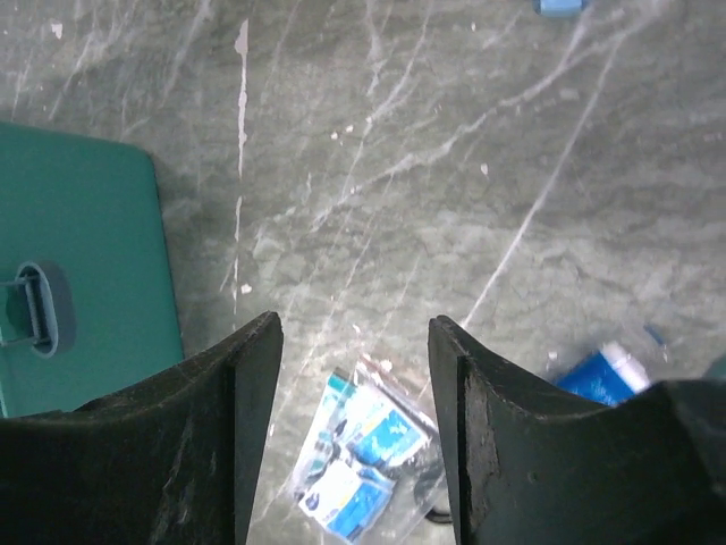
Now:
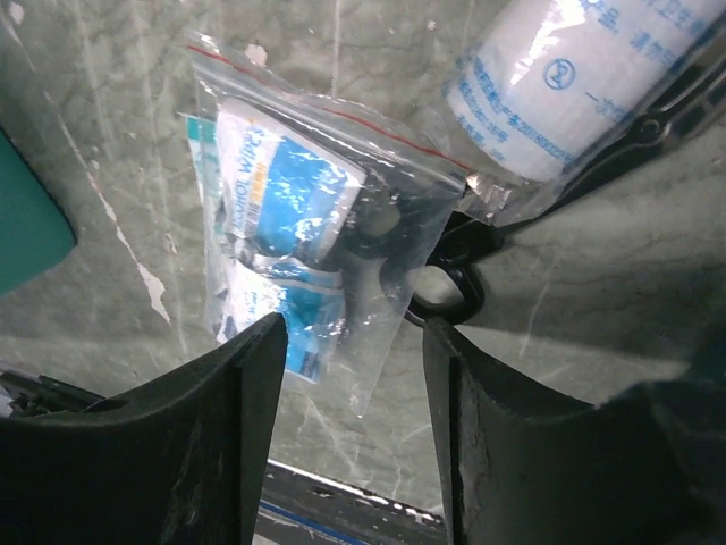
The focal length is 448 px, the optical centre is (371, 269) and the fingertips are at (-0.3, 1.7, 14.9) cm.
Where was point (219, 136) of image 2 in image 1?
[357, 397]
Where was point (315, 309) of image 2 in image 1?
[375, 499]
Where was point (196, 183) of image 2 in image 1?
[316, 405]
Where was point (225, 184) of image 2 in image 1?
[348, 418]
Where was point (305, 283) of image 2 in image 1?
[376, 483]
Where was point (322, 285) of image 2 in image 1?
[384, 486]
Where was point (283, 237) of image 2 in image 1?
[370, 455]
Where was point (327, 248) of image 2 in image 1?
[393, 467]
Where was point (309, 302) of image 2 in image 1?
[373, 494]
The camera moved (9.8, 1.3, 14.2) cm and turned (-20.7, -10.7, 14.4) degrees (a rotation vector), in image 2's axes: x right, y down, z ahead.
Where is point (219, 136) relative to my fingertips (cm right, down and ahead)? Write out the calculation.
Match in image 1: (357, 397)
Lens distortion: small
Corrected for the turn = (357, 397) rotated by (20.7, 10.7, -14.4) degrees = (452, 223)
Disparity in x = 452 - 219 = 233 px
Pixels from centre = 452 - 371 = 81 px
Depth = (focal length · move right - pixels from centre · move ahead) / disparity = (448 · 9.8 - 81 · 14.2) / 233 = (4390.4 - 1150.2) / 233 = 3240.2 / 233 = 13.9 cm
Right of the camera = (x - centre x) · depth / focal length = (219 - 371) · 13.9 / 448 = -4.7 cm
Down from the camera = (y - centre y) · depth / focal length = (136 - 269) · 13.9 / 448 = -4.1 cm
Offset = (right, down, depth) - fingertips = (-4.7, -4.1, 13.9) - (-0.3, 1.7, 14.9) = (-4.4, -5.8, -1.0) cm
Is that point where the fingertips would close? no
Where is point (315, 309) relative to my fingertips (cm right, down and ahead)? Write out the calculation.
Match in image 1: (375, 499)
Lens distortion: small
Corrected for the turn = (375, 499) rotated by (20.7, 10.7, -14.4) degrees = (489, 307)
Disparity in x = 489 - 315 = 174 px
Pixels from centre = 489 - 371 = 118 px
Depth = (focal length · move right - pixels from centre · move ahead) / disparity = (448 · 9.8 - 118 · 14.2) / 174 = (4390.4 - 1675.6) / 174 = 2714.8 / 174 = 15.6 cm
Right of the camera = (x - centre x) · depth / focal length = (315 - 371) · 15.6 / 448 = -1.9 cm
Down from the camera = (y - centre y) · depth / focal length = (309 - 269) · 15.6 / 448 = 1.4 cm
Offset = (right, down, depth) - fingertips = (-1.9, 1.4, 15.6) - (-0.3, 1.7, 14.9) = (-1.6, -0.3, 0.7) cm
Is that point where the fingertips would close? maybe
